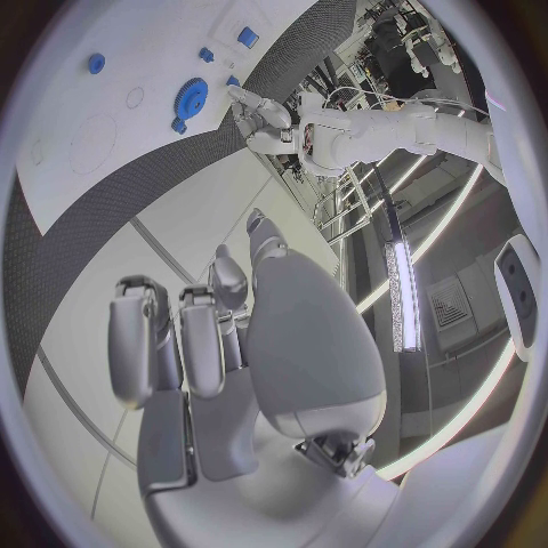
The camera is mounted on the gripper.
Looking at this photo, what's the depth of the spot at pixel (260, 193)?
1.214 m or so.
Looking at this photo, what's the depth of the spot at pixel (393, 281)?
0.500 m or so.
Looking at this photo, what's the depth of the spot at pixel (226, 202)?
1.057 m or so.
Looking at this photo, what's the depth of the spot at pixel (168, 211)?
0.801 m or so.
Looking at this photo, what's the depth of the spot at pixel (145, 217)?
0.716 m or so.
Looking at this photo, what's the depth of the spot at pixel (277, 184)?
1.218 m or so.
